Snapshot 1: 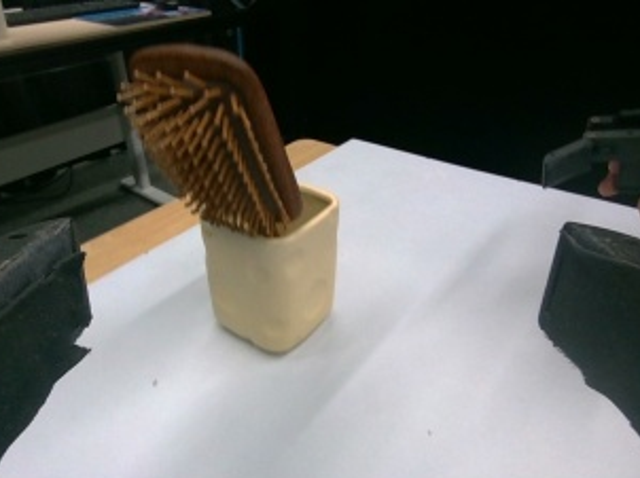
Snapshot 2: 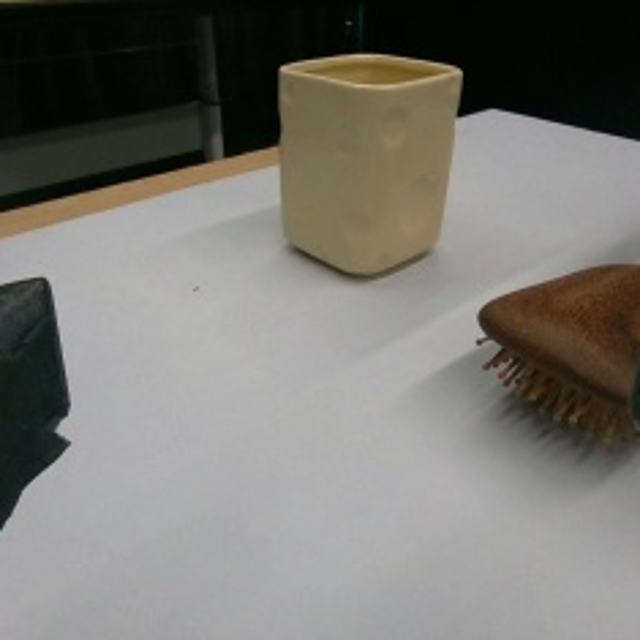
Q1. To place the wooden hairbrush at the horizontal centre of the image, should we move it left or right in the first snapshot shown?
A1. Right

